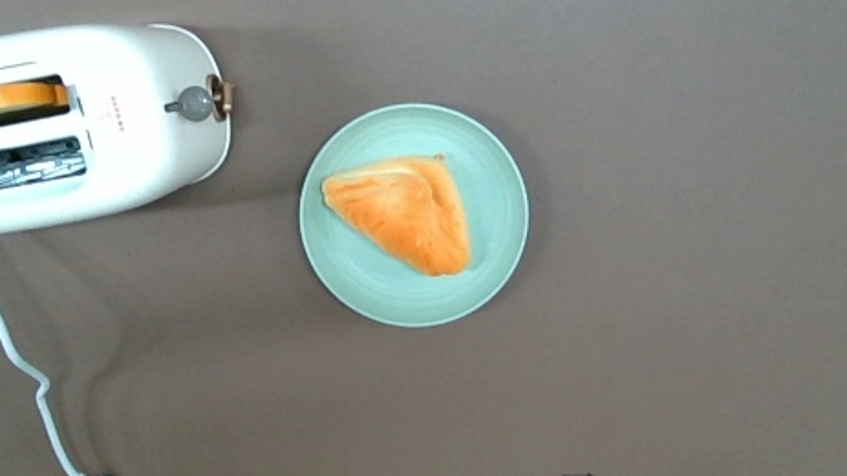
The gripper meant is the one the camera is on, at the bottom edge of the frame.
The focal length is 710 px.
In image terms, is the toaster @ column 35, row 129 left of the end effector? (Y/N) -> Y
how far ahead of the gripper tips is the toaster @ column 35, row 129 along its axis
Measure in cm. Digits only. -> 32.3
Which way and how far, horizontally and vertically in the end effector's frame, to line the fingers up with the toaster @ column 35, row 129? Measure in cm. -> 23.6 left, then 8.0 up
